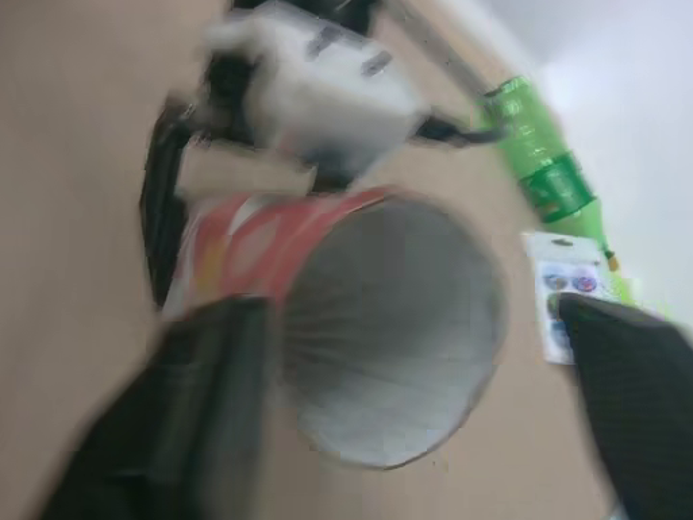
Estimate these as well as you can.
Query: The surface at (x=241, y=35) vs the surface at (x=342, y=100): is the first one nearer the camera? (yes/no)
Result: No.
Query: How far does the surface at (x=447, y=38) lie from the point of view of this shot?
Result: The surface at (x=447, y=38) has a depth from the camera of 25.1 inches.
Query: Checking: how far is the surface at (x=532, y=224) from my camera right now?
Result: The z-distance from the camera to the surface at (x=532, y=224) is 22.2 inches.
